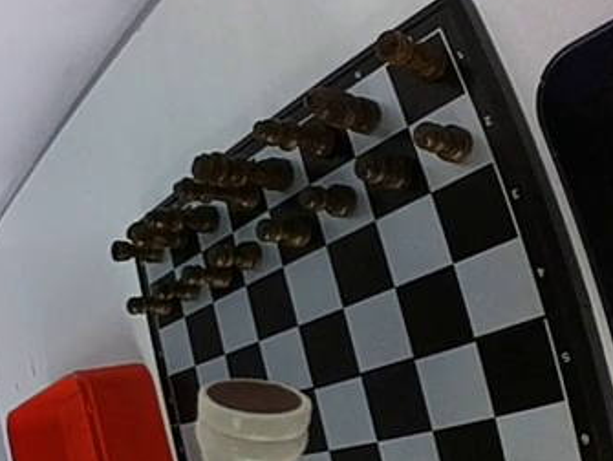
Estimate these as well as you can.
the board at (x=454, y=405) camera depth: 25.1 cm
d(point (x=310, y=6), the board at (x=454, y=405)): 22.2 cm
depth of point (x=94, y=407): 40.0 cm
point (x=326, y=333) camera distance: 30.3 cm
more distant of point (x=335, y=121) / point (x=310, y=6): Point (x=310, y=6)
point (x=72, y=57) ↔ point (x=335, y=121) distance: 35.1 cm
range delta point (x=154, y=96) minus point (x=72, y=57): -7.7 cm
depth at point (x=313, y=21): 33.5 cm
